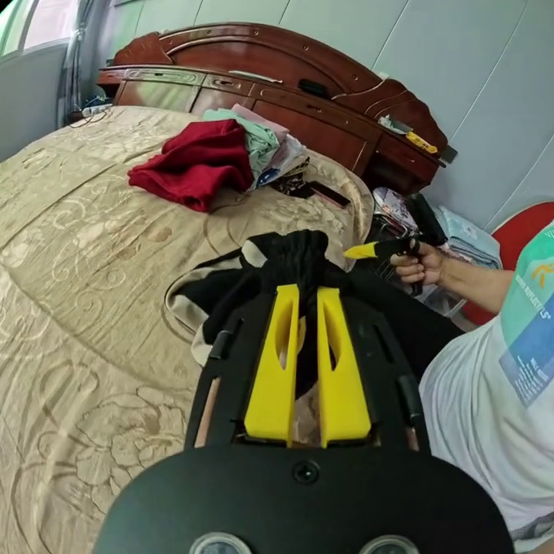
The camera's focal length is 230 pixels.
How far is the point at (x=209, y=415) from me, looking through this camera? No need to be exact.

0.06 meters

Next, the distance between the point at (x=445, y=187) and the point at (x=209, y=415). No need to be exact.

1.67 meters

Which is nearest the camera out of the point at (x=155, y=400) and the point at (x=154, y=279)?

the point at (x=155, y=400)

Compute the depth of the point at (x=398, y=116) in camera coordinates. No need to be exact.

0.94 meters

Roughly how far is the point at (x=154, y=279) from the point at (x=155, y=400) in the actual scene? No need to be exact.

0.25 meters

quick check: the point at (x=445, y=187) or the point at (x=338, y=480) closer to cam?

the point at (x=338, y=480)

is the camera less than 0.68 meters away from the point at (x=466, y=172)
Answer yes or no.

no

